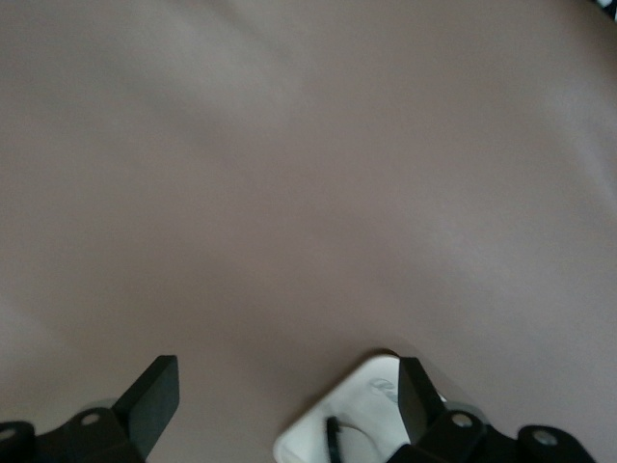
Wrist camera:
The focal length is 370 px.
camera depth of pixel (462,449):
9.2cm
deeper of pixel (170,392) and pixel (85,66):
pixel (85,66)
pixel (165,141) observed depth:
41.2cm
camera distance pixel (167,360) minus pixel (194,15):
-24.1cm
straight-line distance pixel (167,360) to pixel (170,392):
1.2cm
